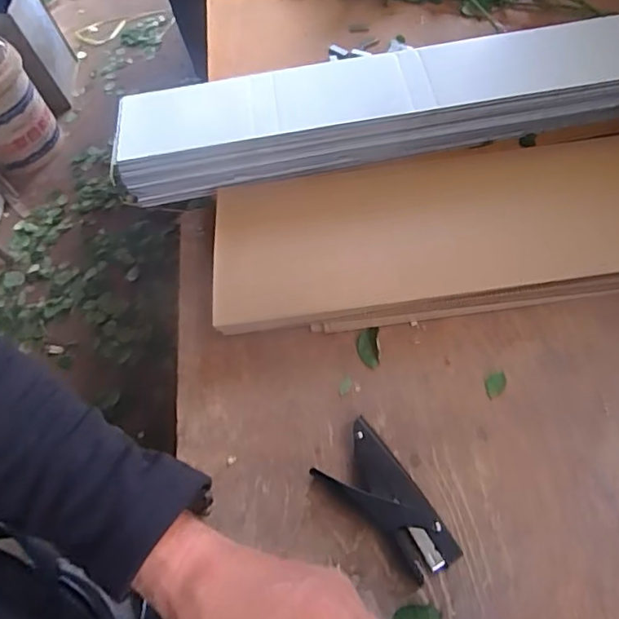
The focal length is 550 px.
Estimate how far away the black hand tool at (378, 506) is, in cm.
53.2
